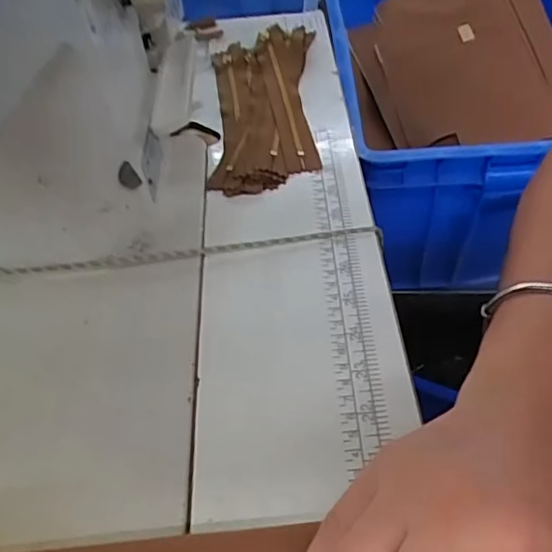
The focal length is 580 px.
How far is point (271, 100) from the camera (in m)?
0.468
